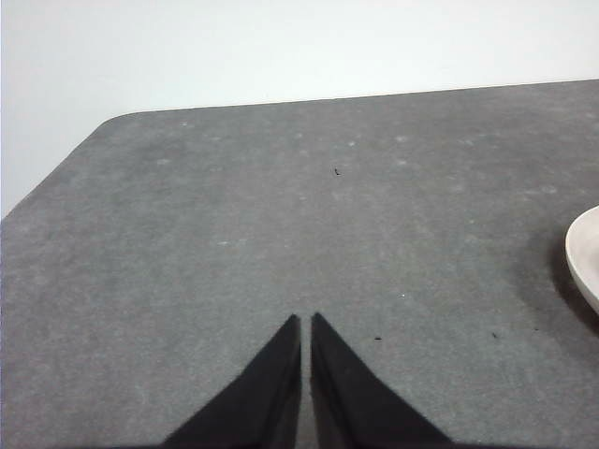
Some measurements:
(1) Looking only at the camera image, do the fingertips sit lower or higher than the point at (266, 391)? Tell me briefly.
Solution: In the camera image, the fingertips appear higher than the point at (266, 391).
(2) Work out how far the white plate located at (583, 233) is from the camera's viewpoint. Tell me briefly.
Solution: I'd estimate 313 mm.
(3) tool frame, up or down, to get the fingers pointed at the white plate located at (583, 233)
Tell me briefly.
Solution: You'd move down.
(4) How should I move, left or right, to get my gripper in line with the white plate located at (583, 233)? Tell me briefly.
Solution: Hmm, right.
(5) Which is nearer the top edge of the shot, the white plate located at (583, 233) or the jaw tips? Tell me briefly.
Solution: The white plate located at (583, 233) is nearer the top of the shot than the jaw tips.
